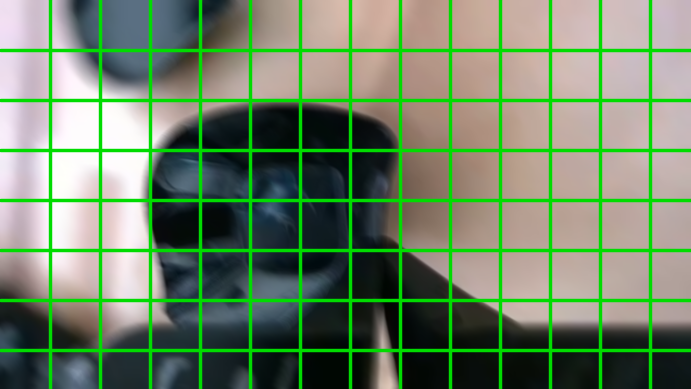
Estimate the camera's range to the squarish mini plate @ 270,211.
11.9 cm, roughly.
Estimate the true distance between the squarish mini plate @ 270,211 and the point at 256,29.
6.3 cm or so.
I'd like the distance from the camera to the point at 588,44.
9.4 cm from the camera.
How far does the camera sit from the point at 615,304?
10.9 cm.
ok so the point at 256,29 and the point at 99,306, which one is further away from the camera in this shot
It would be the point at 99,306.
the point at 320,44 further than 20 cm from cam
no
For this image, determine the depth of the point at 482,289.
Approximately 12.1 cm.
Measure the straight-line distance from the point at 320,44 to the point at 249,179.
Just about 5.1 cm.
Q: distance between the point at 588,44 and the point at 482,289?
8.0 cm or so.
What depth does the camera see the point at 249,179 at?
11.9 cm or so.
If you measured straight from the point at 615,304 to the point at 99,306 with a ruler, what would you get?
approx 23.1 cm
